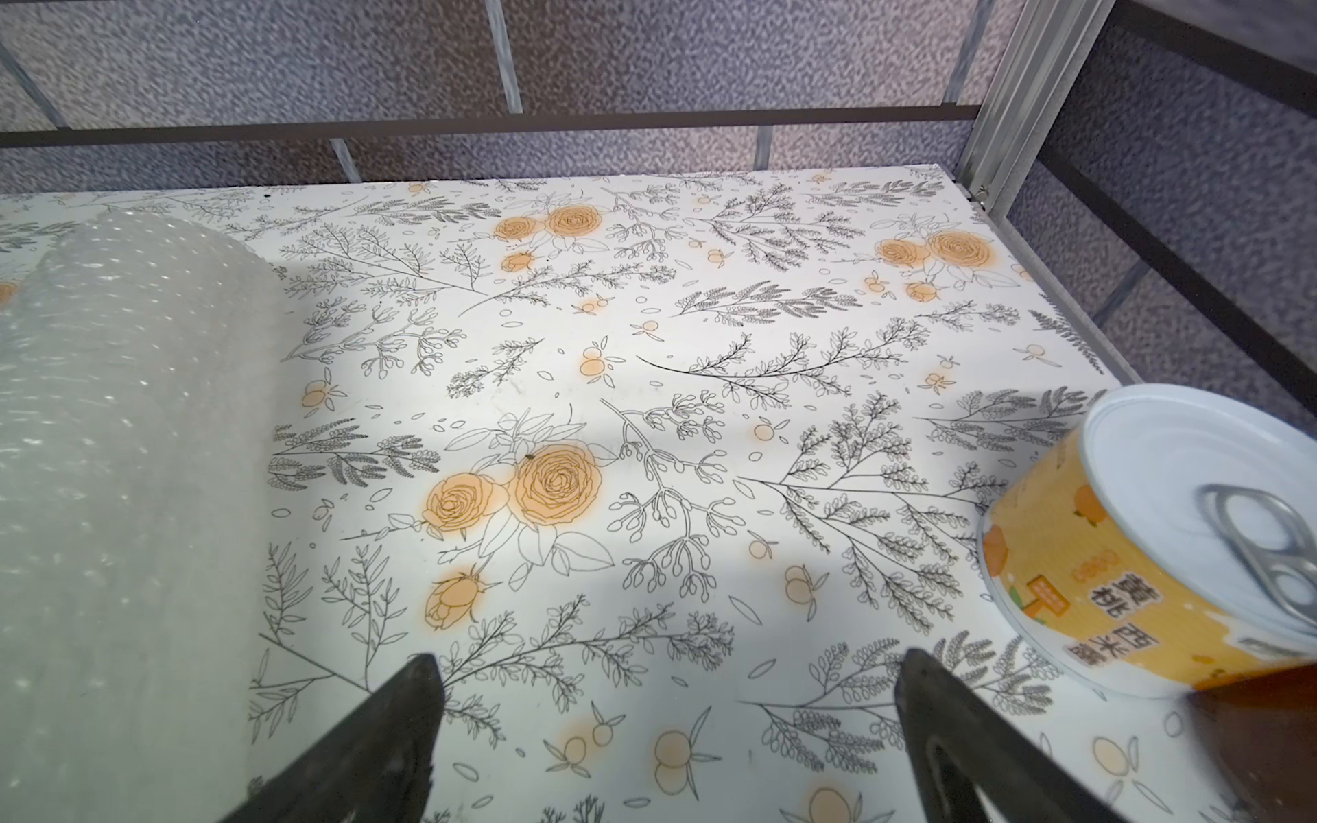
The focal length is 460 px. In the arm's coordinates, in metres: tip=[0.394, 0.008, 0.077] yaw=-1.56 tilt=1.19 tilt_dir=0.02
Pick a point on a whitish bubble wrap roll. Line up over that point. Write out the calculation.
Whitish bubble wrap roll: pixel (134, 327)
Spot straight below the gripper: (671, 735)
Gap right in the image ≈ -0.192 m
Gap up in the image ≈ 0.104 m
Image right, in the arm's axes = (cos(yaw), sin(yaw)) = (cos(-1.56), sin(-1.56)) = (0.011, -1.000)
Image up, in the arm's axes = (-sin(yaw), cos(yaw)) = (1.000, 0.011)
Move = gap right · image right + gap up · image up = -0.192 · (0.011, -1.000) + 0.104 · (1.000, 0.011) = (0.102, 0.193) m
New position = tip + move = (0.394, 0.008) + (0.102, 0.193) = (0.496, 0.201) m
Distance to move = √(0.102² + 0.193²) = 0.218 m
Lined up to begin with (within 0.02 m)? 0.218 ≥ 0.02, so no
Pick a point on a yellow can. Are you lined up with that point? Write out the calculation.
Yellow can: pixel (1136, 592)
Spot straight below the gripper: (671, 735)
Gap right in the image ≈ 0.129 m
Gap up in the image ≈ 0.027 m
Image right, in the arm's axes = (cos(yaw), sin(yaw)) = (cos(-1.56), sin(-1.56)) = (0.011, -1.000)
Image up, in the arm's axes = (-sin(yaw), cos(yaw)) = (1.000, 0.011)
Move = gap right · image right + gap up · image up = 0.129 · (0.011, -1.000) + 0.027 · (1.000, 0.011) = (0.028, -0.129) m
New position = tip + move = (0.394, 0.008) + (0.028, -0.129) = (0.422, -0.121) m
Distance to move = √(0.028² + (-0.129)²) = 0.132 m
Lined up (within 0.02 m)? 0.132 ≥ 0.02, so no
